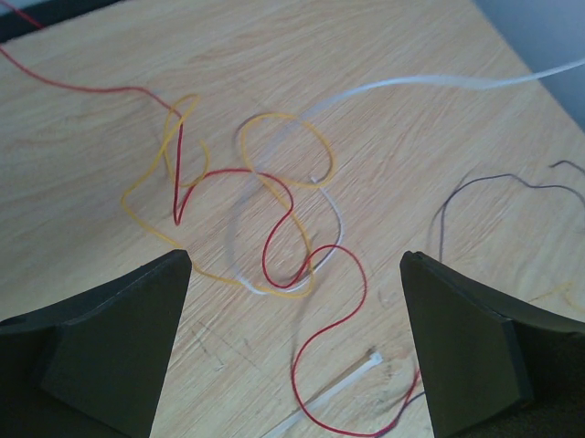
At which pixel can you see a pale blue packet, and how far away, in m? not in the image
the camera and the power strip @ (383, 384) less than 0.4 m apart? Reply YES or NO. not in the image
